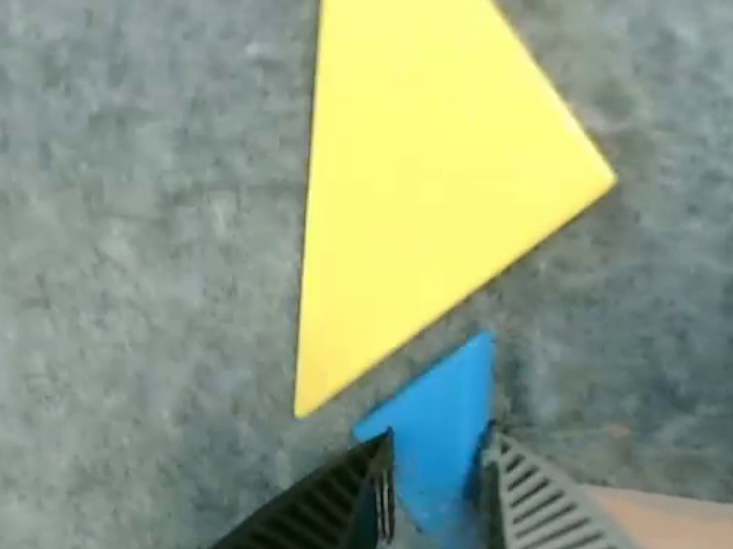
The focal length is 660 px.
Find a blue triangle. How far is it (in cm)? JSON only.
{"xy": [440, 416], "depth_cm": 12.2}
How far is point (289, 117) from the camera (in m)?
0.118
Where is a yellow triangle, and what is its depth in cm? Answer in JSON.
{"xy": [453, 158], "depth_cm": 10.7}
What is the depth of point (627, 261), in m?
0.111
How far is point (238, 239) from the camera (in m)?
0.127
